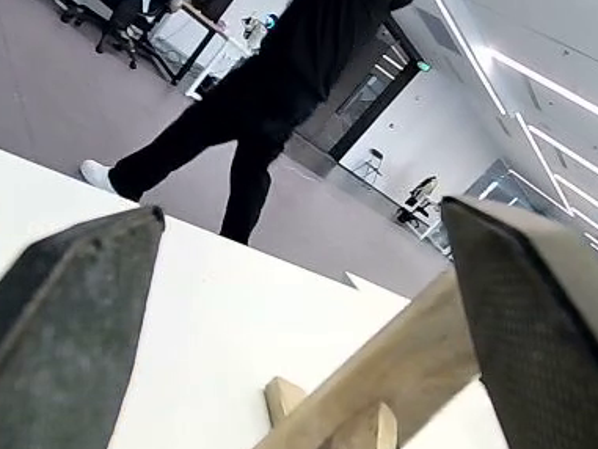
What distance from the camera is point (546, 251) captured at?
6.8cm

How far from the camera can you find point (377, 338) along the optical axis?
158 millimetres

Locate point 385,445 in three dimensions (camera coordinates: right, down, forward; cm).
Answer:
(2.4, 6.2, 13.9)

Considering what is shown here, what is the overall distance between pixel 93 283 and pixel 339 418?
0.363 feet

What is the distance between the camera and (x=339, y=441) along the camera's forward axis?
15.2cm

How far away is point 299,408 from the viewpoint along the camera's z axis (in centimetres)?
16.4

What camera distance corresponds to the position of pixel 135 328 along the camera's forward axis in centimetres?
8.9

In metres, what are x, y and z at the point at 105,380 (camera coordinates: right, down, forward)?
(-0.031, 0.025, 0.077)

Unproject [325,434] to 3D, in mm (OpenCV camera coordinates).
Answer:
(8, 67, 159)

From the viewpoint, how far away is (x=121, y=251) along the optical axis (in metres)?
0.08

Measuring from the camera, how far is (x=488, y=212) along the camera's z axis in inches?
3.24

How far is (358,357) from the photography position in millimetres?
159

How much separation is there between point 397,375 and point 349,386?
1.6 cm

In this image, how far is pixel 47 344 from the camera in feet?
0.20

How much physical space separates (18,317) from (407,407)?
12.7 centimetres

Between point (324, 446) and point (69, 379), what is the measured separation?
0.367ft

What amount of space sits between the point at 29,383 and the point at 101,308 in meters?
0.02
